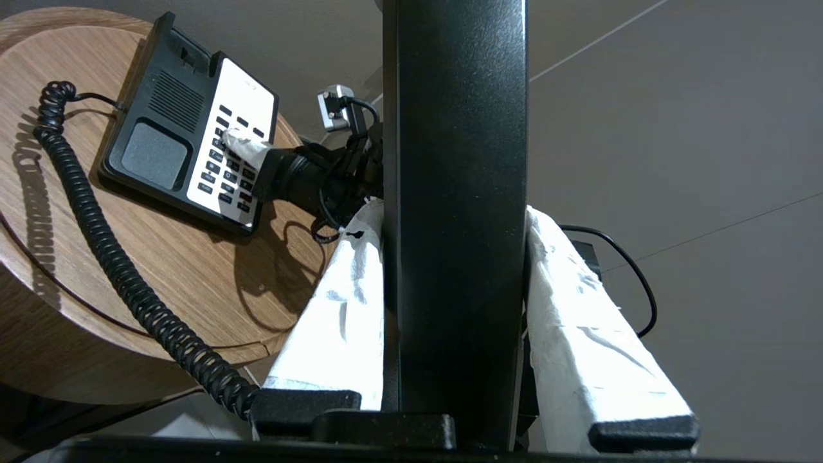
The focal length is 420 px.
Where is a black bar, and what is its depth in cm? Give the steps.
Position in the image: (452, 40)
Edge pixels: (385, 224), (524, 224)
Size in the image = 524 - 385 = 139 px
True size ~ 3.9 cm
Distance = focal length * true size / size in the image = 420 * 3.9 / 139 = 11.8 cm
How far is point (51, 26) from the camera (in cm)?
38.6
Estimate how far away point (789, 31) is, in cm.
81.7
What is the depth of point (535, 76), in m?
1.063
